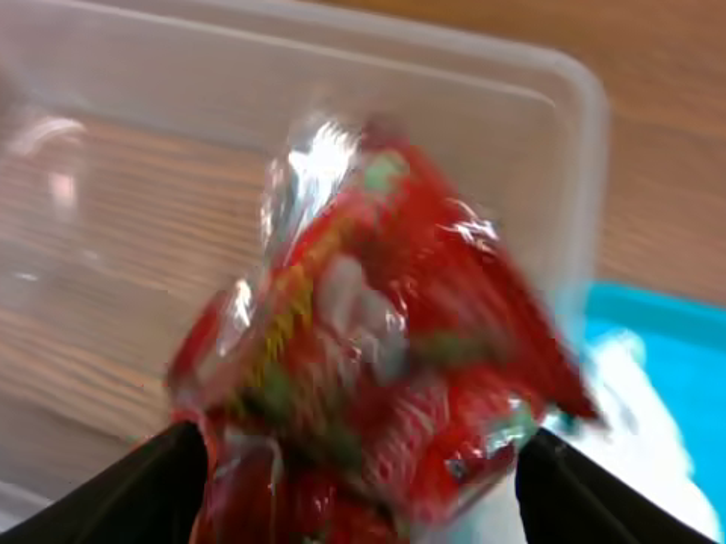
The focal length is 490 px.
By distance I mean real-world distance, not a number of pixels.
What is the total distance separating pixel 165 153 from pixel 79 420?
0.471ft

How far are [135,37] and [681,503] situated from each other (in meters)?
0.306

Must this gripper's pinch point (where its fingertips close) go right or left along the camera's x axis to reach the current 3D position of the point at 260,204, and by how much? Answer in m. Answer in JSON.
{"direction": "left", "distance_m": 0.053}

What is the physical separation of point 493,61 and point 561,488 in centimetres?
14.0

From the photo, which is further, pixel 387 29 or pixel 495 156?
pixel 495 156

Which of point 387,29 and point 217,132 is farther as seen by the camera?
point 217,132

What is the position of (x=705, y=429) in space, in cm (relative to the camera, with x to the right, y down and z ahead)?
(15.0, 6.9, 21.2)

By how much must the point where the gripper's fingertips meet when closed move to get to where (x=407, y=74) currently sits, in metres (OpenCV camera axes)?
(0.017, -0.107, 0.087)

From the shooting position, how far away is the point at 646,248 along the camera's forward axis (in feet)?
0.784

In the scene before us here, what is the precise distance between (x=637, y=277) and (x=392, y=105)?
14.4cm

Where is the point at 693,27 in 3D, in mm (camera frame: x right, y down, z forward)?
(186, -138, 275)

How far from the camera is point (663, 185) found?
248mm

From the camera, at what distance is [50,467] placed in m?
0.228

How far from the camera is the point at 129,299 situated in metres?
0.247

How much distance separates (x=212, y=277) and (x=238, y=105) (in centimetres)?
8.5

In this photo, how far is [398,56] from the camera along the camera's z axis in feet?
0.583

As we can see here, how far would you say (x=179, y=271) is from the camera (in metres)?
0.249

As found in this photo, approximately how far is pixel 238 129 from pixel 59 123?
0.117 m

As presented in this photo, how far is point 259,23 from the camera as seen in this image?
18.5 centimetres

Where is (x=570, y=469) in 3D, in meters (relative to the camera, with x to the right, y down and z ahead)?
(0.032, 0.030, 0.075)

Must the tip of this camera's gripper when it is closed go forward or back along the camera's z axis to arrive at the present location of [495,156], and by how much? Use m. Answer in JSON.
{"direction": "forward", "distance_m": 0.111}

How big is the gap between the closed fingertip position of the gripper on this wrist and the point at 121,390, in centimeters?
18.2

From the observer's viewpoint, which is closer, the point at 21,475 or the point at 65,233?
the point at 21,475

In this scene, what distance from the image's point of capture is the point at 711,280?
9.12 inches

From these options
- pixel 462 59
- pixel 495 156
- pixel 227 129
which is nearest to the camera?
pixel 462 59

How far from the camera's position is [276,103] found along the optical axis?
0.222 metres

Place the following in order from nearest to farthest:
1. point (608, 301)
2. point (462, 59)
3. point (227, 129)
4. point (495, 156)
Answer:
1. point (462, 59)
2. point (495, 156)
3. point (608, 301)
4. point (227, 129)
